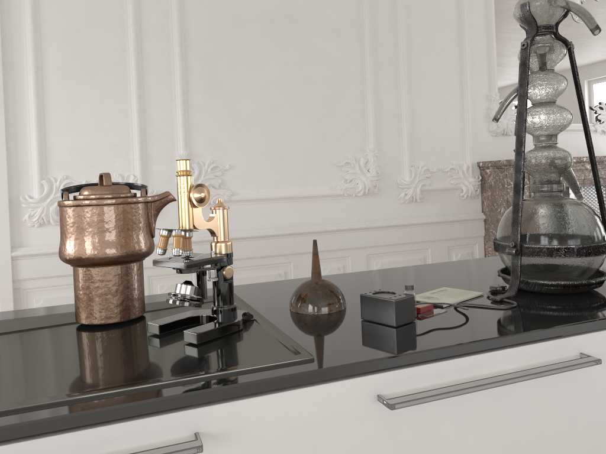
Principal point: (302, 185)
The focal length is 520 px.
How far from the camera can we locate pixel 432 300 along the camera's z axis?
1018 mm

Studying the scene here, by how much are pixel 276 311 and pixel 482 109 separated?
12.5ft

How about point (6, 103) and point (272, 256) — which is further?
point (272, 256)

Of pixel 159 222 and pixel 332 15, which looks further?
pixel 332 15

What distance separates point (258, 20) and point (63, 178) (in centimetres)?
169

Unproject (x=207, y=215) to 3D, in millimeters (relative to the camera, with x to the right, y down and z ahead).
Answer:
(-651, 206, 3562)

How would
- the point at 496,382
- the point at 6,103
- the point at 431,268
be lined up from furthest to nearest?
the point at 6,103 → the point at 431,268 → the point at 496,382

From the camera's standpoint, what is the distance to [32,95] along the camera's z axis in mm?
3170

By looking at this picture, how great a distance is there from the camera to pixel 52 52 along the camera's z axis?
3238 millimetres

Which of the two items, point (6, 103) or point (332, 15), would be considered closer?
point (6, 103)

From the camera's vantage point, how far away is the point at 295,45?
3.80m

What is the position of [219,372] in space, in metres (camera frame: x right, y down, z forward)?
(-0.11, 0.24, 0.67)

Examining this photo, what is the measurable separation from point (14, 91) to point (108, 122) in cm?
56

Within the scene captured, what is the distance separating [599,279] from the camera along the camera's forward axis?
1.01m

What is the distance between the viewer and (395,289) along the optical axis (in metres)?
1.15

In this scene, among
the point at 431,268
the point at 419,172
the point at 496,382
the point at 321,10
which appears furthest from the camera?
the point at 419,172

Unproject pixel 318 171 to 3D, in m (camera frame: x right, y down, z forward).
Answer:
(0.12, -0.10, 3.85)

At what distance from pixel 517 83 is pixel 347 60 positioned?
64.0 inches

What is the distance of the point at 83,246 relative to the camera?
3.07 ft

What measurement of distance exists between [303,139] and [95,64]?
1477mm

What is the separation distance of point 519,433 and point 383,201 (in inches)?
129

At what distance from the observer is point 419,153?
4.16 meters

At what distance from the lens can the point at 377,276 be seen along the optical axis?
132 centimetres
